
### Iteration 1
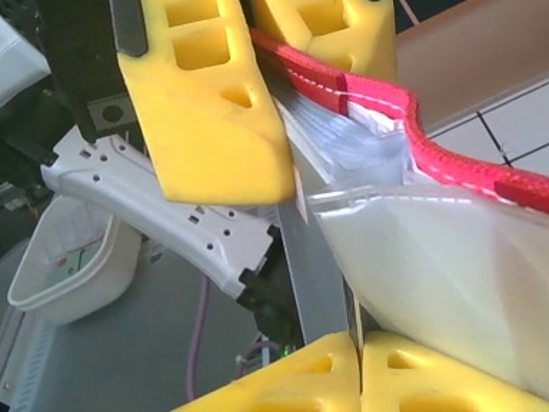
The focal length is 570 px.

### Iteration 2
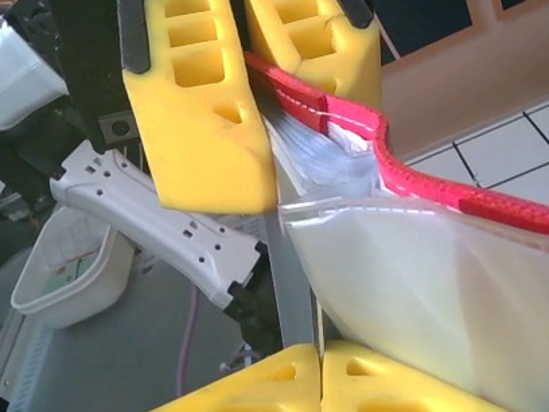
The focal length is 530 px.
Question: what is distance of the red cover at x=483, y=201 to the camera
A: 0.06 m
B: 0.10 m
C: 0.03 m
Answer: A

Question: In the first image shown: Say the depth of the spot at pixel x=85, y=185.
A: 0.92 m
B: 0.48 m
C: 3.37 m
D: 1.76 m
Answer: B

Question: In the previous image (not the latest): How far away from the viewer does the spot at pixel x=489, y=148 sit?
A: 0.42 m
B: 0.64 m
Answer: B

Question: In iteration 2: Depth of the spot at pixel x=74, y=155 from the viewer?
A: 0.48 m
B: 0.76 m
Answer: A

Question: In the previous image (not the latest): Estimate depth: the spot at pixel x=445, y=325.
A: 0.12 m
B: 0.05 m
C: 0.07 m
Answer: C

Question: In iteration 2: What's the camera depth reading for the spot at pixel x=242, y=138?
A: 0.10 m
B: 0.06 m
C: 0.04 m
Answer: A

